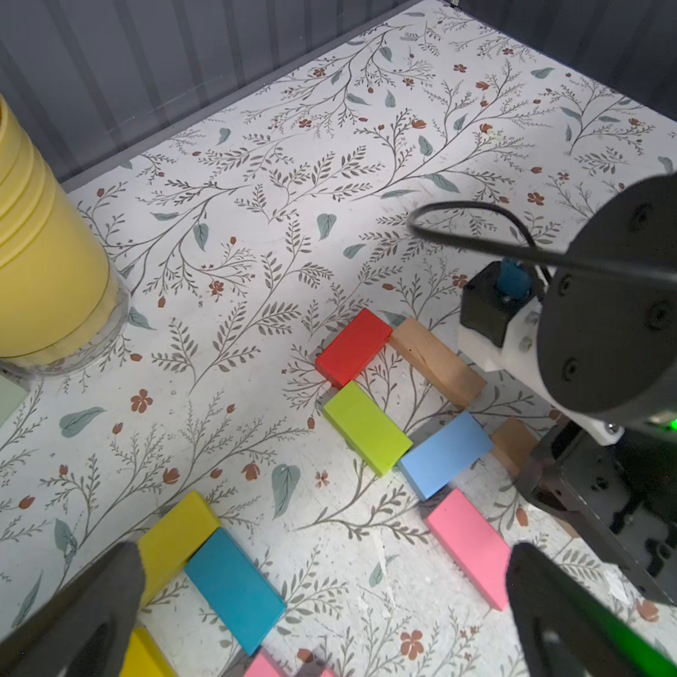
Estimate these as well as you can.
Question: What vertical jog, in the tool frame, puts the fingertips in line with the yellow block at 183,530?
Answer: 12 cm down

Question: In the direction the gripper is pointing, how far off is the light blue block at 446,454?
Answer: around 14 cm

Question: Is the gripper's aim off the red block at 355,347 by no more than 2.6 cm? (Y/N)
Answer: N

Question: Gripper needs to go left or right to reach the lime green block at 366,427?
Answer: right

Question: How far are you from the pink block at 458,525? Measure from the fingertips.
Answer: around 18 cm

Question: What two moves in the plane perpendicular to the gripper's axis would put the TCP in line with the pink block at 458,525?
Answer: 8 cm to the right, then 12 cm down

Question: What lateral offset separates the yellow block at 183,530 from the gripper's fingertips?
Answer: 9 cm to the left

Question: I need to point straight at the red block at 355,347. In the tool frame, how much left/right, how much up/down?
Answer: 3 cm to the right, then 5 cm down

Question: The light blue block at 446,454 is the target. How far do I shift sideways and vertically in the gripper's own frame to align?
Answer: 8 cm to the right, then 9 cm down

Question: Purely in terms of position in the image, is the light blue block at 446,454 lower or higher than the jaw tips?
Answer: higher

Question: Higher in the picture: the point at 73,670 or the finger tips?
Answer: the finger tips

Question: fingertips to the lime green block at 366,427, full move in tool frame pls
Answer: 3 cm to the right, then 8 cm down, then 15 cm forward

